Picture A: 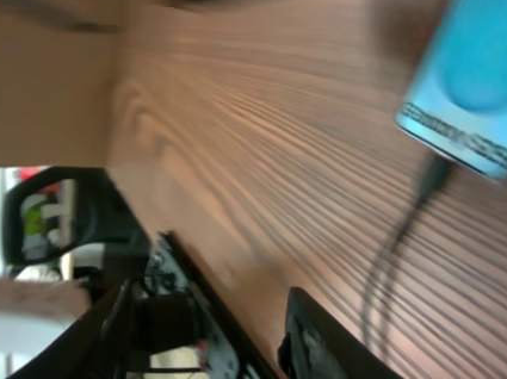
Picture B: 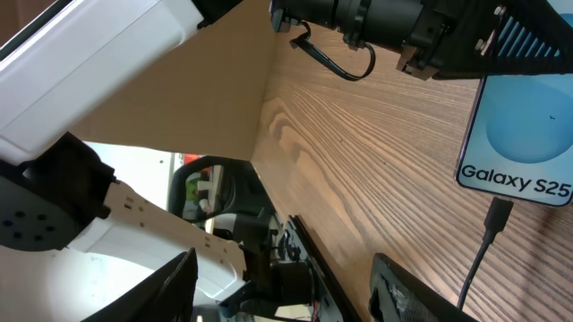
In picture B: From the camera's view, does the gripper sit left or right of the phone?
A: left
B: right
A
